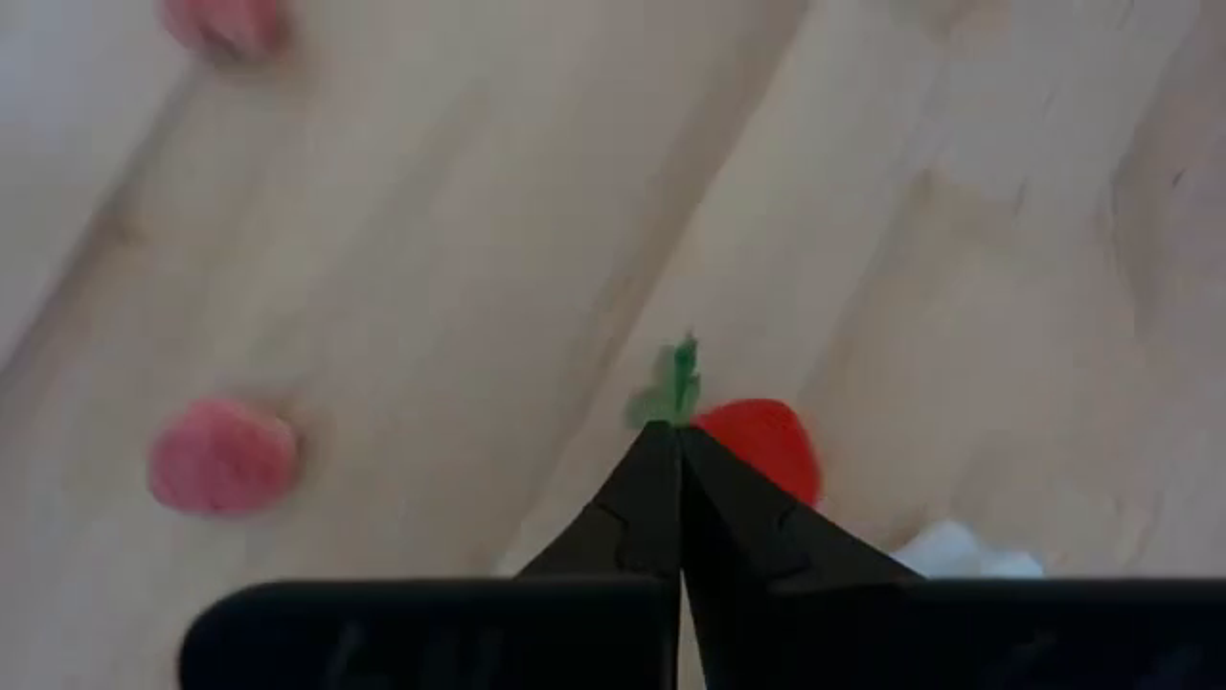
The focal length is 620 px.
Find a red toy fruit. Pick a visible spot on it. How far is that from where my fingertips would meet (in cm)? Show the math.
Where the fingertips would meet: pixel (675, 459), depth: about 11.0 cm
Red toy fruit: pixel (223, 460), depth: about 14.7 cm
Forward = object depth - fingertip depth = 14.7 - 11.0 = 3.7 cm
Right of the fingertips: about -10.4 cm
Down from the fingertips: about 0.7 cm
Distance = sqrt(forward^2 + right^2 + down^2) = sqrt(3.7^2 + (-10.4)^2 + 0.7^2) = 11.1 cm
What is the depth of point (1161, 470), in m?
0.16
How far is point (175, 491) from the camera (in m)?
0.14
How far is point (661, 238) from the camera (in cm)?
16.7
